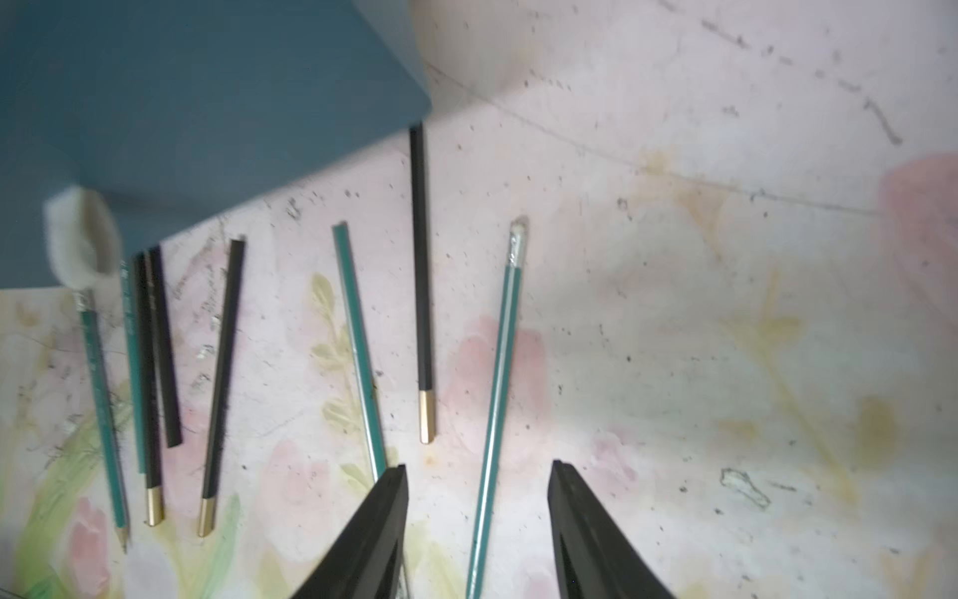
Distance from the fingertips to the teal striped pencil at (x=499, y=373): 3 inches.
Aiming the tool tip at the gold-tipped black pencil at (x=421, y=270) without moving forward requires 1 inch left and 1 inch up.
